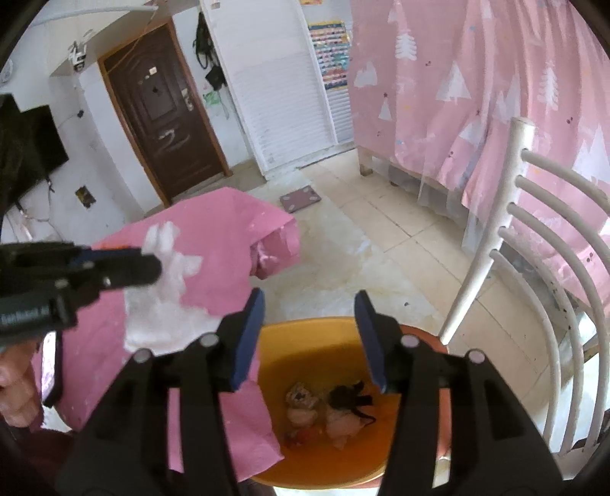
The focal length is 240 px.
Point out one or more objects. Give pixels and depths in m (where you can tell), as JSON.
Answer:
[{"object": "white slatted chair", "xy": [533, 290]}, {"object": "orange bin", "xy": [315, 343], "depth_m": 0.311}, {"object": "white tissue", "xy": [168, 302]}]

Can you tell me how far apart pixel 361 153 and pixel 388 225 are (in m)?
0.66

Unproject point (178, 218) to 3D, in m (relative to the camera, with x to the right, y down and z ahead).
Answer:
(-0.211, -0.036, 0.337)

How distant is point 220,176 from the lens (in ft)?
8.07

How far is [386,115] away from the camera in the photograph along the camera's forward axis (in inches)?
45.62

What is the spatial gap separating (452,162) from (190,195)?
2446 mm

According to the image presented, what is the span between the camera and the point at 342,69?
170.8 centimetres

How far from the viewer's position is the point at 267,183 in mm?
2041

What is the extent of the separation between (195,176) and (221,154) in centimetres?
39.3

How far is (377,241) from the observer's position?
1.21m

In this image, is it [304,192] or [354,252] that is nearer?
[354,252]

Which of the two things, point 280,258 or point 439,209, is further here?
point 439,209

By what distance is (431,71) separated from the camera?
2.612 feet

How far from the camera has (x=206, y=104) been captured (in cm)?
192.6

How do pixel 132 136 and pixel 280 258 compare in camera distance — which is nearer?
pixel 280 258

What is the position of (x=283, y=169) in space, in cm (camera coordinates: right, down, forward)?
(-23.5, -64.5, 206.5)

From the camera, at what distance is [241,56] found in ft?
4.37

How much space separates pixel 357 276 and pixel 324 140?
1.45m
